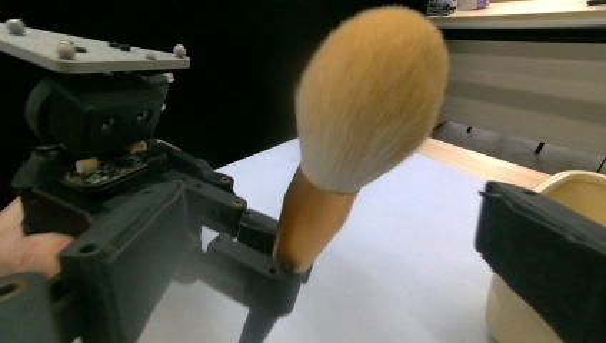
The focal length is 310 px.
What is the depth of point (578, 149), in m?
1.183
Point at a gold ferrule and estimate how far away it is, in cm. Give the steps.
Location: (316, 209)
Edges: (282, 213), (334, 235)
Size in pixels = sqrt((334 - 282)**2 + (235 - 213)**2) = 56 px
Physical size ~ 2.0 cm
Distance = focal length * physical size / size in pixels = 310 * 2.0 / 56 = 11.1 cm
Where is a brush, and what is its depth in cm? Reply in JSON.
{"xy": [348, 147], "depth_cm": 8.2}
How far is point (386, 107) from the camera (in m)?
0.074
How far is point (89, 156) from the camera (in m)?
0.139
